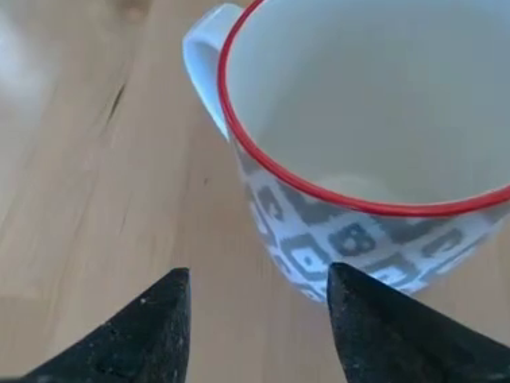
[request] Figure out the distance from the fingertips to the speckled cream mug. Answer in centimeters. Digits only.
[reply] 8.5
